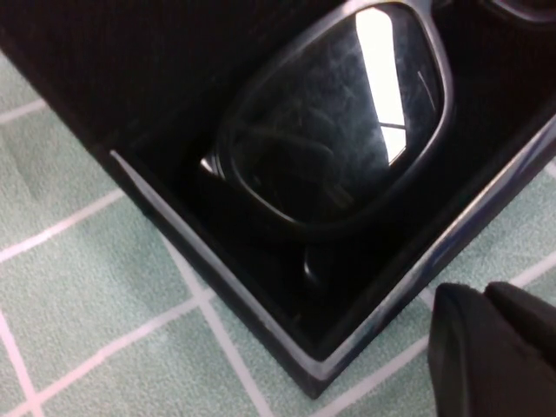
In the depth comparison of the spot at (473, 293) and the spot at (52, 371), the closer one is the spot at (473, 293).
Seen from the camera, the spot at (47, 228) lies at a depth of 0.162 m.
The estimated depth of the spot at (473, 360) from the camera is 0.082 m.
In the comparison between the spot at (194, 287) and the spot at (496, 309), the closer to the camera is the spot at (496, 309).
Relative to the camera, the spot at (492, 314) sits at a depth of 0.098 m.
